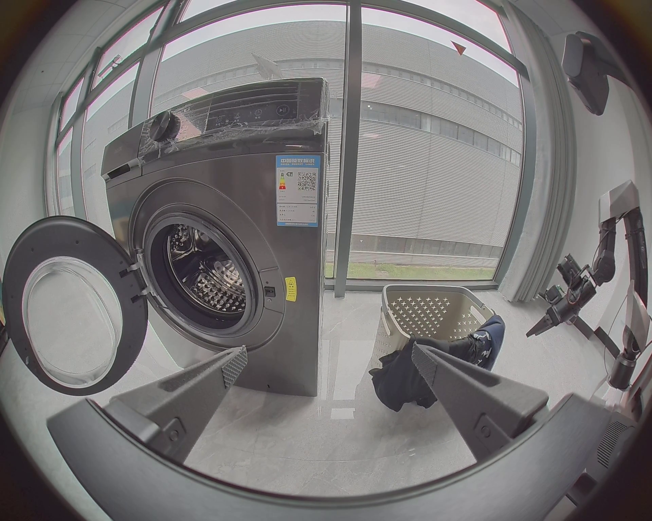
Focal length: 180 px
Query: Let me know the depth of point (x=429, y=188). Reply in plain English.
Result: The camera is 95.6 cm from point (x=429, y=188).
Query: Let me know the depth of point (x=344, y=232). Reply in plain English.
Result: The camera is 93.5 cm from point (x=344, y=232).
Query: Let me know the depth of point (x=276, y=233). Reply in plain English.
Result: The camera is 28.3 cm from point (x=276, y=233).
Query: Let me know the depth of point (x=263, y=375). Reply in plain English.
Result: The camera is 47.0 cm from point (x=263, y=375).
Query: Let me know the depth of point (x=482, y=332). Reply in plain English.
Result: The camera is 36.7 cm from point (x=482, y=332).
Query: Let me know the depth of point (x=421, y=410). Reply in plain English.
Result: The camera is 45.6 cm from point (x=421, y=410).
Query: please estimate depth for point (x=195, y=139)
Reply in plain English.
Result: Roughly 21.1 cm from the viewpoint.
